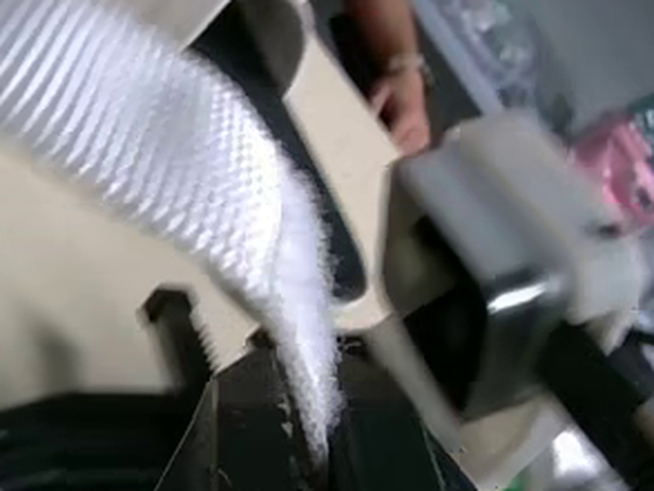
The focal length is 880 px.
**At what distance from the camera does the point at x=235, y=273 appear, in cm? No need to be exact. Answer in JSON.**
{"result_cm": 7}

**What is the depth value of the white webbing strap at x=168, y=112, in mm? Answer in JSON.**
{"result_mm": 73}

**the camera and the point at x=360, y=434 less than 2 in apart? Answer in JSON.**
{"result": false}

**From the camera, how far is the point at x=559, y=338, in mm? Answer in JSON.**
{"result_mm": 156}

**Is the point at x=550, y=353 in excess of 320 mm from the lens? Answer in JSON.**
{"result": false}

